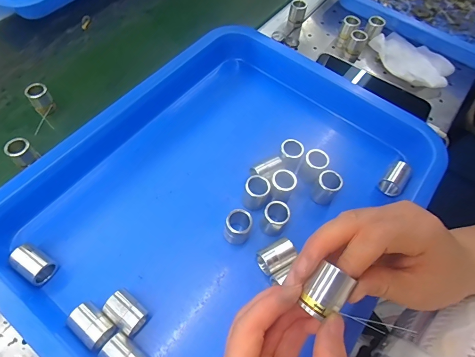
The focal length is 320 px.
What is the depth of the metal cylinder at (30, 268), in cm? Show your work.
Endpoints: (13, 250), (50, 278)
Real size ≈ 3.9 cm
Size in pixels = √((50 − 13)² + (278 − 250)²) = 46 px
Depth = focal length × real size / size in pixels = 320 × 3.9 / 46 = 27.1 cm
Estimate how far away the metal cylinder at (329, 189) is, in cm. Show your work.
Endpoints: (335, 171), (319, 205)
Real size ≈ 3.6 cm
Size in pixels = √((335 − 319)² + (205 − 171)²) = 38 px
Depth = focal length × real size / size in pixels = 320 × 3.6 / 38 = 30.3 cm
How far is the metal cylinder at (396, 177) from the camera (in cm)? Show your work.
Endpoints: (406, 162), (384, 195)
Real size ≈ 4.0 cm
Size in pixels = √((406 − 384)² + (195 − 162)²) = 40 px
Depth = focal length × real size / size in pixels = 320 × 4.0 / 40 = 32.0 cm
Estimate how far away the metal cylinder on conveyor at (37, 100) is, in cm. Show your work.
Endpoints: (30, 84), (50, 113)
Real size ≈ 4.1 cm
Size in pixels = √((50 − 30)² + (113 − 84)²) = 35 px
Depth = focal length × real size / size in pixels = 320 × 4.1 / 35 = 37.5 cm
